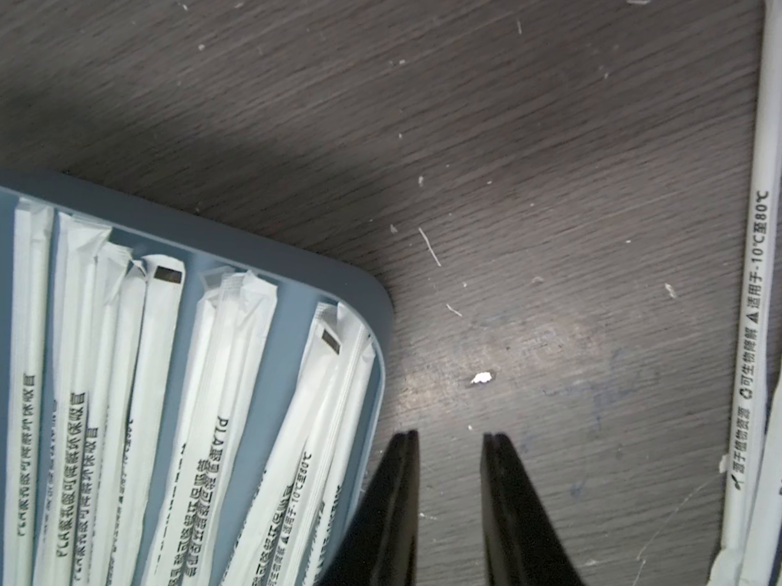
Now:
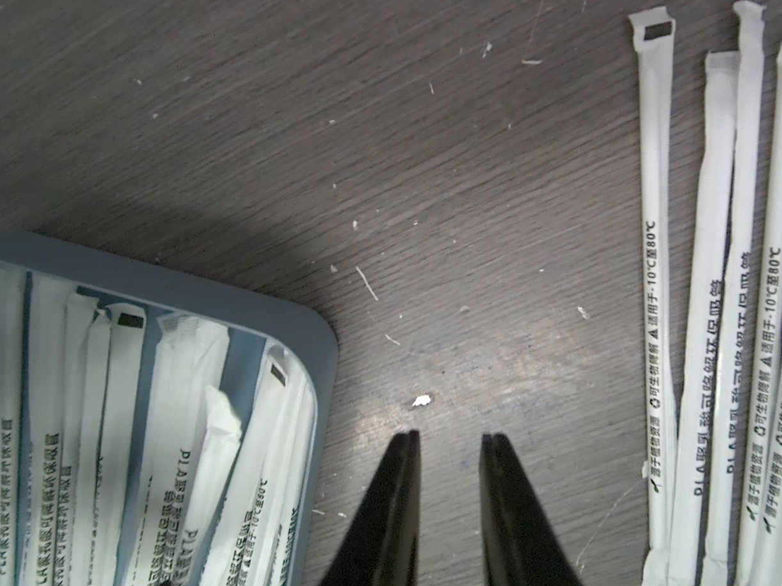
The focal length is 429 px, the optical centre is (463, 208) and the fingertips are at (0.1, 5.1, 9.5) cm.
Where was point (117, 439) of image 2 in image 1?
[149, 402]
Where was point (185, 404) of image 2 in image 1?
[226, 368]
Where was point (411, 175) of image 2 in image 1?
[488, 127]
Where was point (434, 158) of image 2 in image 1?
[516, 109]
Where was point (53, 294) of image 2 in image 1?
[82, 243]
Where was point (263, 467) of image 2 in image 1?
[308, 440]
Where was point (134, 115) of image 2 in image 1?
[178, 45]
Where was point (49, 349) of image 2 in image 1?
[77, 302]
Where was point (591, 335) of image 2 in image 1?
[677, 316]
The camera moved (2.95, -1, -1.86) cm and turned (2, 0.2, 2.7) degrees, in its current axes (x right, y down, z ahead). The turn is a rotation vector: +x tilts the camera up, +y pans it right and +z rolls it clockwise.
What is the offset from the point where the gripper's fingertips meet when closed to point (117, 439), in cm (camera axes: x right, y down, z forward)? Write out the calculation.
In image 1: (149, 402)
Lens distortion: small
Corrected for the turn = (149, 402) rotated by (-2, -0.2, -2.7) degrees = (151, 436)
Shift in x = 151 − 117 = 34 px
Pixels from centre = 151 − 463 = -312 px
Depth = (focal length × move right − pixels from centre × move ahead) ÷ shift = (429 × 2.95 − (-312) × (-1.86)) ÷ 34 = (1265.55 − 580.32) ÷ 34 = 685.23 ÷ 34 = 20.2 cm
Right of the camera ≈ -16.3 cm
Down from the camera ≈ 10.1 cm
Offset = (right, down, depth) − fingertips = (-16.3, 10.1, 20.2) − (0.1, 5.1, 9.5) = (-16.4, 5.0, 10.7) cm
Between the fingers? no
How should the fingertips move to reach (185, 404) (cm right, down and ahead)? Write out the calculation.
In image 1: (226, 368)
Lens distortion: small
Corrected for the turn = (226, 368) rotated by (-2, -0.2, -2.7) degrees = (229, 397)
Shift in x = 229 − 185 = 44 px
Pixels from centre = 229 − 463 = -234 px
Depth = (focal length × move right − pixels from centre × move ahead) ÷ shift = (429 × 2.95 − (-234) × (-1.86)) ÷ 44 = (1265.55 − 435.24) ÷ 44 = 830.31 ÷ 44 = 18.9 cm
Right of the camera ≈ -12.2 cm
Down from the camera ≈ 8.1 cm
Offset = (right, down, depth) − fingertips = (-12.2, 8.1, 18.9) − (0.1, 5.1, 9.5) = (-12.3, 3.0, 9.4) cm
Between the fingers? no
